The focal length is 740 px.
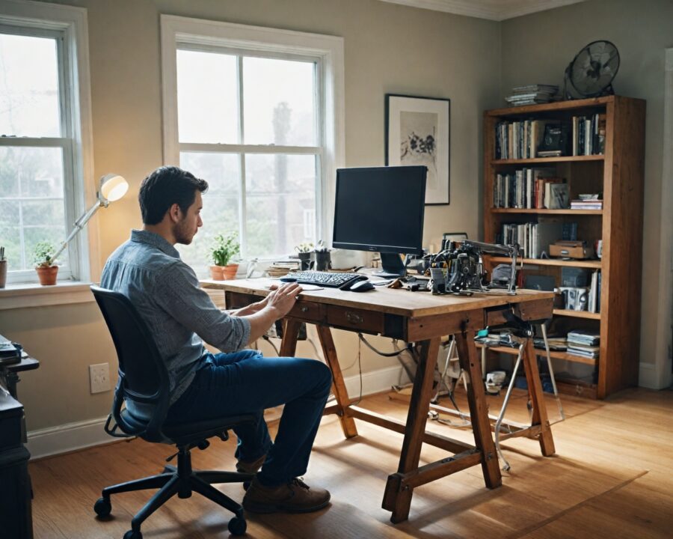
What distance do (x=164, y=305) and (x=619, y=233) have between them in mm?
3101

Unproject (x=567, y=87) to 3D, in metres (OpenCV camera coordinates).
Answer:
(1.53, -1.20, 4.92)

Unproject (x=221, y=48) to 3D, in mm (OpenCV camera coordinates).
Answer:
(-646, -1244, 4176)

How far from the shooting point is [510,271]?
136 inches

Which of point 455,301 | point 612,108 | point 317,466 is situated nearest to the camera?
point 455,301

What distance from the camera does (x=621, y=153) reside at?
449cm

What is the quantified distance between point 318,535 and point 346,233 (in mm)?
1544

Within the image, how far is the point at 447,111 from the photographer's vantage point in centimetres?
512

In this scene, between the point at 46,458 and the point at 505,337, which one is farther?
the point at 505,337

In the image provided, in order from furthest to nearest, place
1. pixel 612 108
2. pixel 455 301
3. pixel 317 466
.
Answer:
pixel 612 108
pixel 317 466
pixel 455 301

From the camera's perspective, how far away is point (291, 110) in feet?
14.8

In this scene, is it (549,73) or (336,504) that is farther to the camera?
(549,73)

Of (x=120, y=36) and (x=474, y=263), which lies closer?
(x=474, y=263)

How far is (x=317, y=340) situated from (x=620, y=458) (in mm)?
1861

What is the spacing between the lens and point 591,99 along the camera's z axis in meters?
4.52

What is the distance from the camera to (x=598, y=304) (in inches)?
182

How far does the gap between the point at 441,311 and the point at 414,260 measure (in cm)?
106

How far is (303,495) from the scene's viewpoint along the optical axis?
2.96 meters

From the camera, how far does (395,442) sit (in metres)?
3.83

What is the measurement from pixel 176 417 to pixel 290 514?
685mm

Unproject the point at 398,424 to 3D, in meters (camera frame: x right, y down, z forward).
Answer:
(0.29, 0.74, 3.52)

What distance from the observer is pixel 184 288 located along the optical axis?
8.20 feet

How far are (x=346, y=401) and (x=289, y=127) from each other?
1.70 meters
